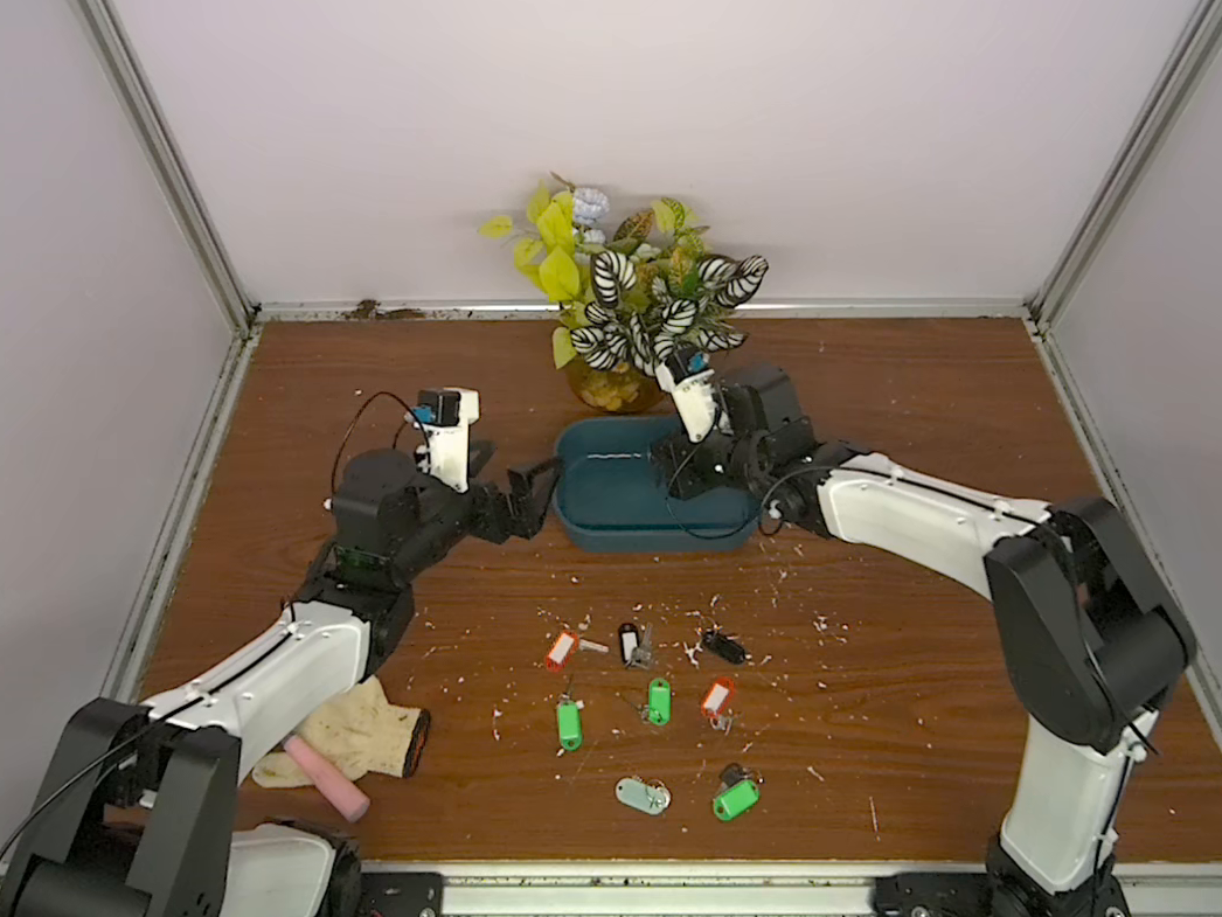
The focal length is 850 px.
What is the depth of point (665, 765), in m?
0.845
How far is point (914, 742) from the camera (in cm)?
85.4
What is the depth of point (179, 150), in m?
1.067
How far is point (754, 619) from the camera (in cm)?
93.7
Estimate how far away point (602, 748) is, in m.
0.851
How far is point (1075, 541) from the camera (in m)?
0.553
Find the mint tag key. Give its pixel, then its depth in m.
(634, 792), 0.820 m
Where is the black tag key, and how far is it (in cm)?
(632, 652), 90.9 cm
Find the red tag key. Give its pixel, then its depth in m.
(716, 703), 0.873 m
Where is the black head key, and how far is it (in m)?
(720, 645), 0.913 m
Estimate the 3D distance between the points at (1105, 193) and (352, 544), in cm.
101.6
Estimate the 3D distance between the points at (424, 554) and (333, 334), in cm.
62.5
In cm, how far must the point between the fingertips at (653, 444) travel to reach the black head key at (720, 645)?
22.8
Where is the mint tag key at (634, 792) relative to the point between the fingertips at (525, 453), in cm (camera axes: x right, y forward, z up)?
10.9, -3.7, -32.5
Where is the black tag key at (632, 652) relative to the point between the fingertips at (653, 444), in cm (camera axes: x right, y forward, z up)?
-2.5, -4.0, -22.1
